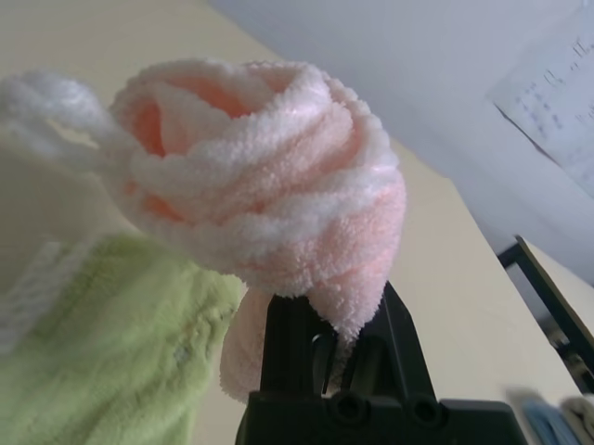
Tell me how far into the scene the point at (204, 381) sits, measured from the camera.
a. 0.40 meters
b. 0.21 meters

b

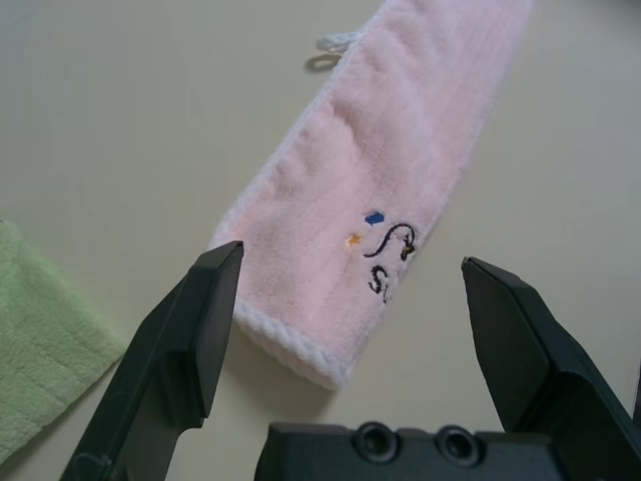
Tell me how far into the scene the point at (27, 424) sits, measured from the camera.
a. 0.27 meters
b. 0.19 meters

b

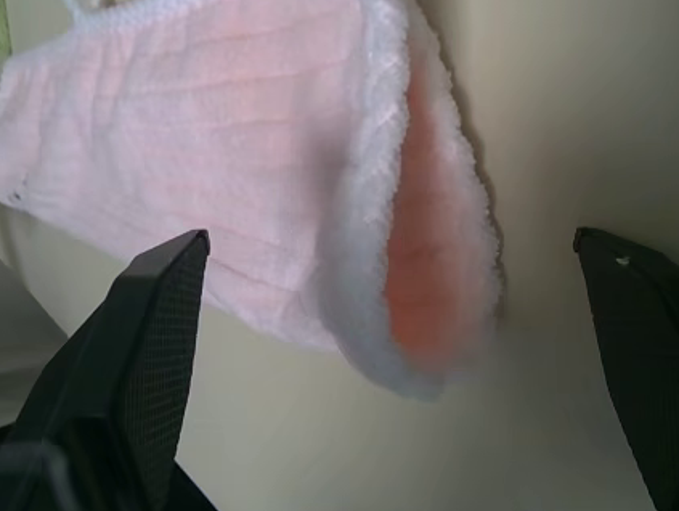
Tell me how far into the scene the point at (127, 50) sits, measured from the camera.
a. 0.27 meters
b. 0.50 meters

a

